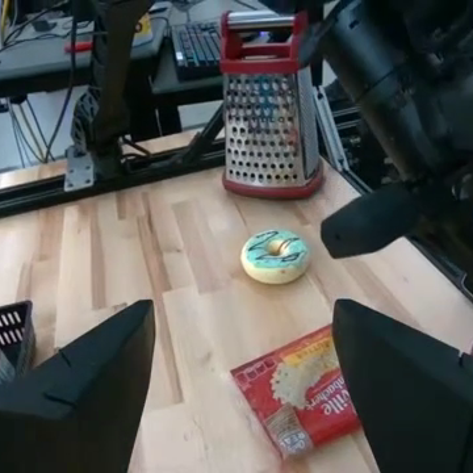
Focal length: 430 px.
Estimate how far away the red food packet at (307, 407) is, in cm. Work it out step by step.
Actual size ≈ 9.4 cm
Edge pixels: (280, 348), (323, 441)
Size in pixels = sqrt((323 - 280)^2 + (441 - 348)^2) = 102 px
Distance from the camera = focal length * actual size / size in pixels = 430 * 9.4 / 102 = 39.6 cm
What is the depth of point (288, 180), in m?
0.632
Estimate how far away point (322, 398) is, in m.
0.370
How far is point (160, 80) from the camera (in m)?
1.003
